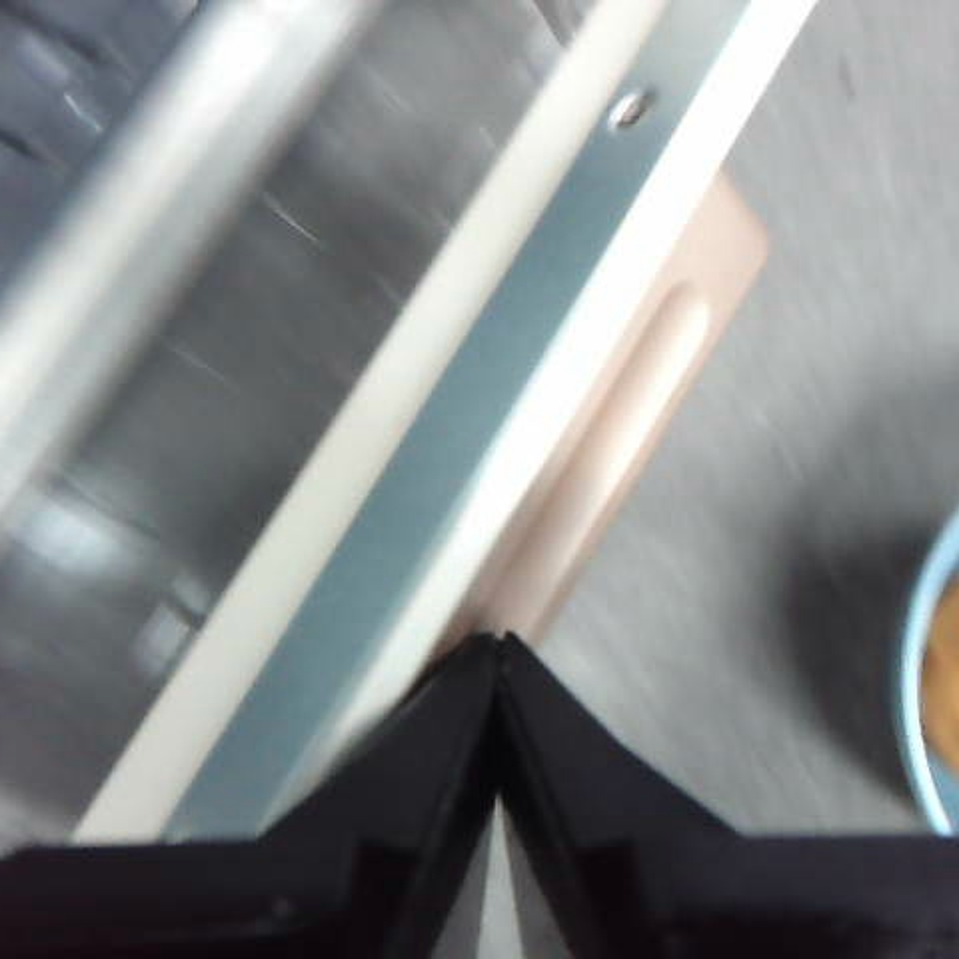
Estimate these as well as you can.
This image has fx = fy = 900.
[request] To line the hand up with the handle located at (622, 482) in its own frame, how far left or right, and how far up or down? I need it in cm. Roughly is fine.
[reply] 2 centimeters right, 2 centimeters up.
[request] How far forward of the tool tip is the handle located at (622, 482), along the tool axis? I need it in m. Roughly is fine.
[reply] Roughly 0.03 meters.
